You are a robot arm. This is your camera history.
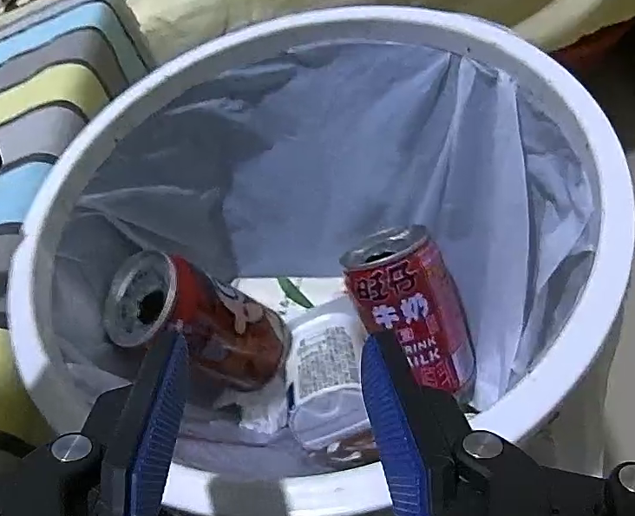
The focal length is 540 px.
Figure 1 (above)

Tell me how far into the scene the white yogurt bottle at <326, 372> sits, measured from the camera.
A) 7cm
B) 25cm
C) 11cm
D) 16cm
B
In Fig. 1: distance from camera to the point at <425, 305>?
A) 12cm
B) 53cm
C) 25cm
C
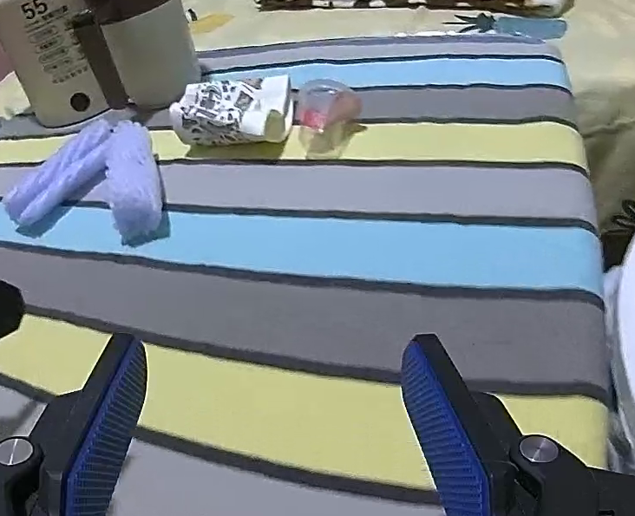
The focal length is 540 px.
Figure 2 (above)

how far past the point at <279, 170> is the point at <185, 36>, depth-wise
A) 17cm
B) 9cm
B
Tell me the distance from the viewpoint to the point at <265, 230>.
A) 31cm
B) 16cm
A
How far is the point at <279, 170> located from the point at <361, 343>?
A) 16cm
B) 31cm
A
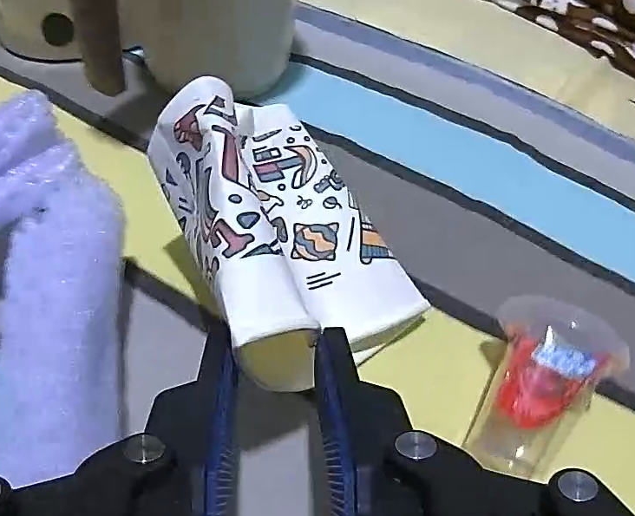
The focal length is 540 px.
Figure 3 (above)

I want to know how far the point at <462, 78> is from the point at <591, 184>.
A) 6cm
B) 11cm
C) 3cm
B
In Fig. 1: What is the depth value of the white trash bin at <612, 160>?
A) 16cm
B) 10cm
A
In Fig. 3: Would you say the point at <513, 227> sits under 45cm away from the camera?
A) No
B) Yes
B
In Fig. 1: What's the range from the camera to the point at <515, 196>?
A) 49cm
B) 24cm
B
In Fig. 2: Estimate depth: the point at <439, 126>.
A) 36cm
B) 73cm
A
